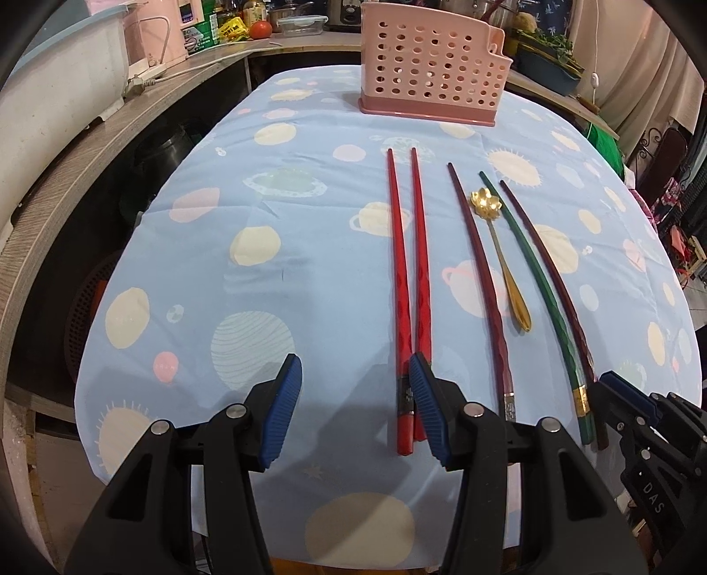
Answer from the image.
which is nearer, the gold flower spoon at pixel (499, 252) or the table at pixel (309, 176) Looks like the gold flower spoon.
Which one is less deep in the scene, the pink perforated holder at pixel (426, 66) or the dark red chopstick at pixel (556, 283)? That would be the dark red chopstick.
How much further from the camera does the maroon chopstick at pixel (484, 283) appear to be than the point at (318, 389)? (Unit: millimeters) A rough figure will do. It's 32 mm deeper.
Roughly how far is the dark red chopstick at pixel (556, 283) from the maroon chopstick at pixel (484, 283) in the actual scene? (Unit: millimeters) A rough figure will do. It comes to 67 mm.
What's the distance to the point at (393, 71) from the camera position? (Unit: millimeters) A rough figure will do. Looks like 232 mm.
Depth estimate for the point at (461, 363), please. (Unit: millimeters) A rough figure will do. Depth: 135 mm.
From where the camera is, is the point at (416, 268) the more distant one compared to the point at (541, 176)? No
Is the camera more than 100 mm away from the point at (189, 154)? Yes
